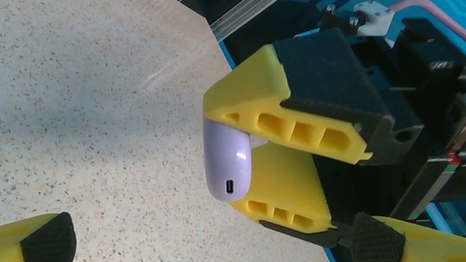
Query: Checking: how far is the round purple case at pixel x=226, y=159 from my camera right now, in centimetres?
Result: Approximately 13.7 centimetres.
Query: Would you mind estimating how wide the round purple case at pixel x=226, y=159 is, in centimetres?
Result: It measures about 2.0 centimetres.
